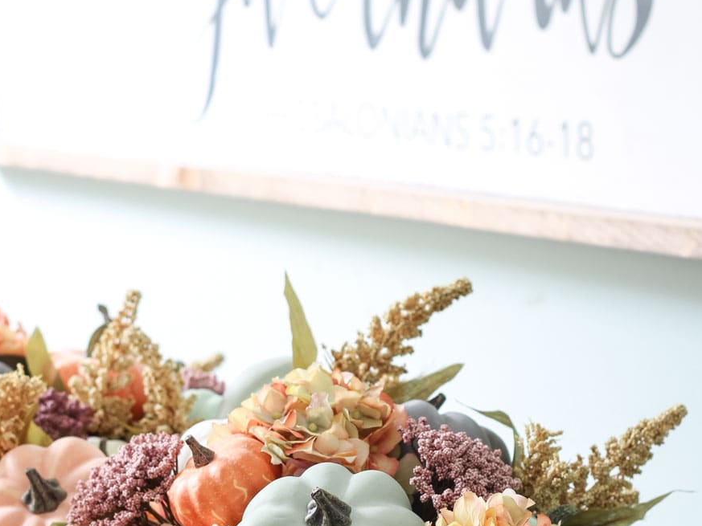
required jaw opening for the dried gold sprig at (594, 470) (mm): 47
